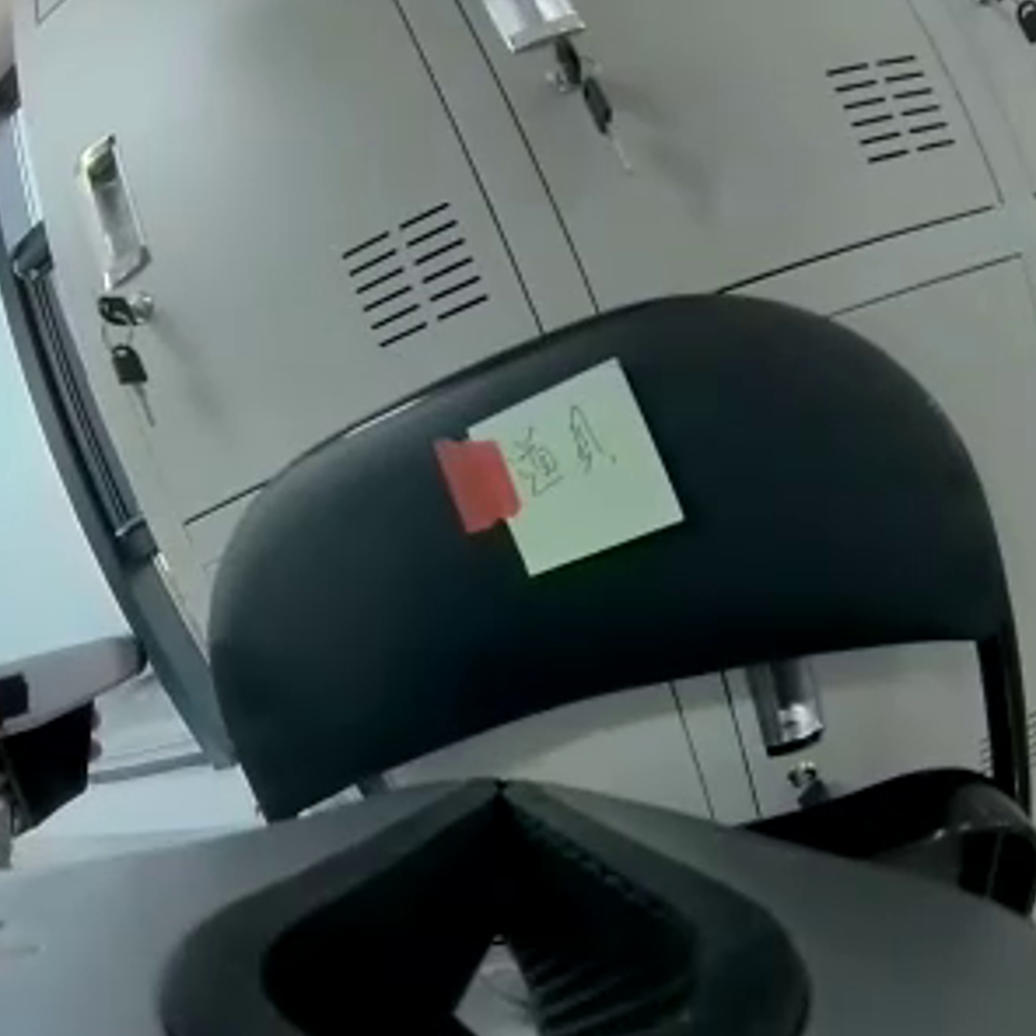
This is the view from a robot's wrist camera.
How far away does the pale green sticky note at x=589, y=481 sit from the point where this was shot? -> Around 23.1 cm
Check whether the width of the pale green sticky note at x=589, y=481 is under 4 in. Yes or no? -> Yes
